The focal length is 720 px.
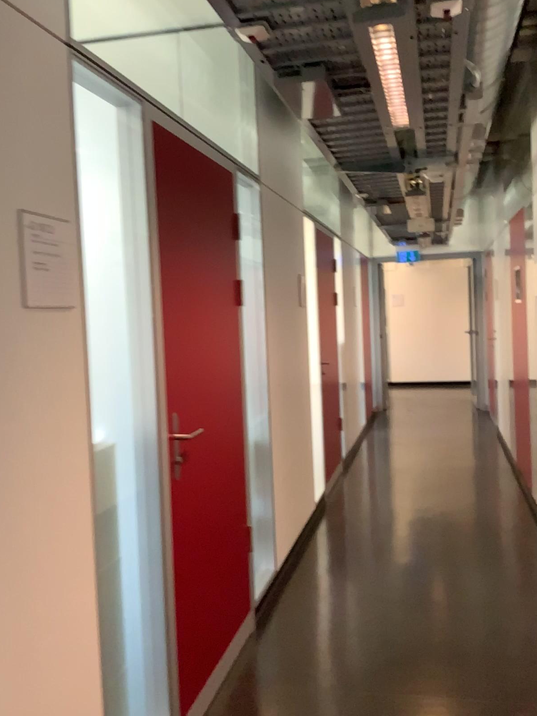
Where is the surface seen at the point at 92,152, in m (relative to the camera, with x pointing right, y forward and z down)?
(-0.53, 2.18, -0.62)

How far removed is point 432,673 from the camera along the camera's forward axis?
2.85 meters

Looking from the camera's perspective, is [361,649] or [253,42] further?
[361,649]

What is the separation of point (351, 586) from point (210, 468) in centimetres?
131

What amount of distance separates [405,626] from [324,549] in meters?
1.12

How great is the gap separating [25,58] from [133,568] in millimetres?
1519

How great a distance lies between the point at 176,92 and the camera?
12.4 feet

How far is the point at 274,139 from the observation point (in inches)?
169

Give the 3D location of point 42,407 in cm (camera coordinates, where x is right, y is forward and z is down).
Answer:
(-51, 165, 11)

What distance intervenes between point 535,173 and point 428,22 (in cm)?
189

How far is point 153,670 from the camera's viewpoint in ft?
7.76

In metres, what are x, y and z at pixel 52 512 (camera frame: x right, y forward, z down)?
(-0.50, 1.68, 0.36)

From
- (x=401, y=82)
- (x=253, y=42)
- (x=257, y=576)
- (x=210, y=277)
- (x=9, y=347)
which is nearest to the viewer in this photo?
(x=9, y=347)

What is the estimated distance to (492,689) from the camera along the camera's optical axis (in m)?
2.72

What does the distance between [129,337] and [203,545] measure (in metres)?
0.94

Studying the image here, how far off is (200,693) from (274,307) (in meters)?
2.11

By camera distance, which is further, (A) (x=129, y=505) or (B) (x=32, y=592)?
(A) (x=129, y=505)

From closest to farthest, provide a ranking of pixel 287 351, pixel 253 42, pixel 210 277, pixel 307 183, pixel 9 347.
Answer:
pixel 9 347
pixel 253 42
pixel 210 277
pixel 287 351
pixel 307 183

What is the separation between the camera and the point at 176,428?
8.32ft

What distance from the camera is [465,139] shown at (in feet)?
12.0

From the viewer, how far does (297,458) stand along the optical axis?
4.49 metres

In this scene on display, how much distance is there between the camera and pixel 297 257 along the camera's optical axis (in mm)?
4624

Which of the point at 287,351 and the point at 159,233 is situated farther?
the point at 287,351
